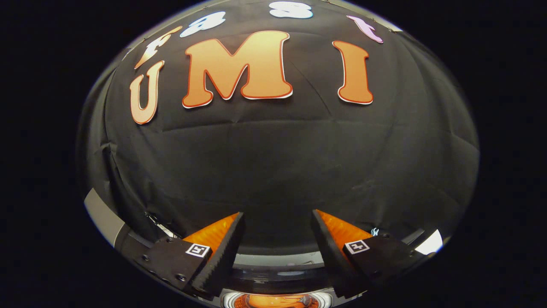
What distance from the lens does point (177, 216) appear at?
2.176 feet

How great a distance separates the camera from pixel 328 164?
496 mm

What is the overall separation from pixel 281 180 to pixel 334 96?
40.1 centimetres

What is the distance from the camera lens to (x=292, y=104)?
1.325 feet

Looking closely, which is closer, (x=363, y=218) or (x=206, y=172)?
(x=206, y=172)

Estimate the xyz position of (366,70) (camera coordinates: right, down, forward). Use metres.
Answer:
(0.342, -0.377, 0.334)

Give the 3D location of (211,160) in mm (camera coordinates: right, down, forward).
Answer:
(-246, 17, 476)

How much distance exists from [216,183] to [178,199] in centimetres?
33.1

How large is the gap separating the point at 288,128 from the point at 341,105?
0.211m

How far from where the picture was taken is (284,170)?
0.500 meters

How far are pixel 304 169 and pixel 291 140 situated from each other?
13.5 cm

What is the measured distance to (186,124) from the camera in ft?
1.354

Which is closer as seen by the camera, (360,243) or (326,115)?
(360,243)

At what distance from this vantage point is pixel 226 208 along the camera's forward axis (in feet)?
1.924

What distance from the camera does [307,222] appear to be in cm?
63.9

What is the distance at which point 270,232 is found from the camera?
0.670 metres

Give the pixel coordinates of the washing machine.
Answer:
[277, 259]

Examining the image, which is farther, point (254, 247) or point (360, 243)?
point (254, 247)
